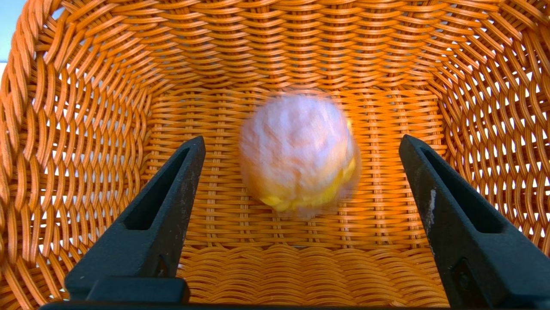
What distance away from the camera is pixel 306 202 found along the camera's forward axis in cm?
16.1

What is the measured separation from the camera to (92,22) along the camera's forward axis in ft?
0.536

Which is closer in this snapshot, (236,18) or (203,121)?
(236,18)

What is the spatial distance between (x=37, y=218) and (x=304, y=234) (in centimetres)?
15.2

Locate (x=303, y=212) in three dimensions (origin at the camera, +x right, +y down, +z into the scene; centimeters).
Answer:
(1.6, 3.4, 17.0)

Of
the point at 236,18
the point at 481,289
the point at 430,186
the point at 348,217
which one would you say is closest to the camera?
the point at 481,289

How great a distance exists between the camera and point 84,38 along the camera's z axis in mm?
166

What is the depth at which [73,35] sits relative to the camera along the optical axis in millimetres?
161

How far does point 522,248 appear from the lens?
0.070 m

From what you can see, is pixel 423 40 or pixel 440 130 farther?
pixel 440 130

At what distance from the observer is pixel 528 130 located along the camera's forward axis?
0.153 meters

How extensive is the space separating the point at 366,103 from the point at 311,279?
0.134 m

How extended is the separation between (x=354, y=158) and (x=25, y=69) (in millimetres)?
180

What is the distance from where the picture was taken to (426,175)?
9.9 centimetres

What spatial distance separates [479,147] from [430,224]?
0.120 m

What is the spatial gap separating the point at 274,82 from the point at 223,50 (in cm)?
4.5

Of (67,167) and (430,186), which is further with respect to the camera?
(67,167)

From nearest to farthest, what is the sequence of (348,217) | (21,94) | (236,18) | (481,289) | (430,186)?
(481,289)
(430,186)
(21,94)
(236,18)
(348,217)

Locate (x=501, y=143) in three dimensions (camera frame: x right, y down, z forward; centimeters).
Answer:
(13.7, -0.8, 16.8)

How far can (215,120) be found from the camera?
8.45 inches

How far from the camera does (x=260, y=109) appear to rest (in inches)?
6.55

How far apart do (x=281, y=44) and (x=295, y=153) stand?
8.3cm

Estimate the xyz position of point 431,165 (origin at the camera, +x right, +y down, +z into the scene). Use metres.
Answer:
(0.056, 0.003, 0.100)
